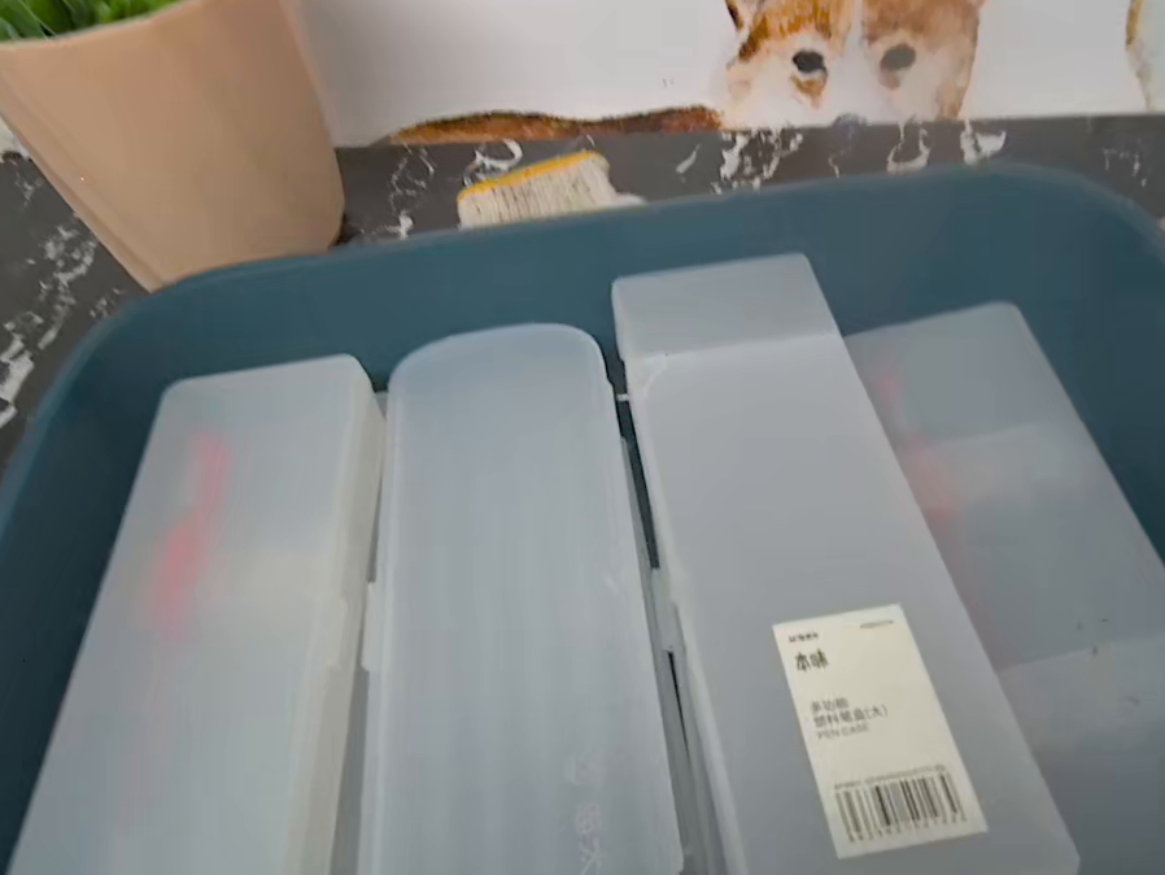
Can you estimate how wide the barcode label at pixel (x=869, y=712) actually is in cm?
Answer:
3.2 centimetres
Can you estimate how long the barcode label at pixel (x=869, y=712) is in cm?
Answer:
5.3 centimetres
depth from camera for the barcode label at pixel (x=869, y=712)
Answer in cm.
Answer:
20.0 centimetres
